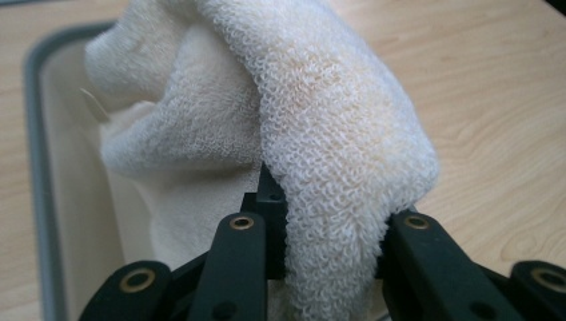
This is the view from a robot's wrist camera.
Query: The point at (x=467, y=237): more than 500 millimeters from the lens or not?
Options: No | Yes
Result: No
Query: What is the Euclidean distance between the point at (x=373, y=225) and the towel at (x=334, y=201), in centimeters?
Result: 1.2 centimeters
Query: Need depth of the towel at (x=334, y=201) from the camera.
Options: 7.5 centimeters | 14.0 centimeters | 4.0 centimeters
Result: 7.5 centimeters
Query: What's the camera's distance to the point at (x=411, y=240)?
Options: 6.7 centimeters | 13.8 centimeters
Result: 6.7 centimeters
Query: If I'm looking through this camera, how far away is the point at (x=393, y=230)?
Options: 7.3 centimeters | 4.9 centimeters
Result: 7.3 centimeters
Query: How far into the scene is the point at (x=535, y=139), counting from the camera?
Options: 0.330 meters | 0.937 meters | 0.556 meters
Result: 0.330 meters
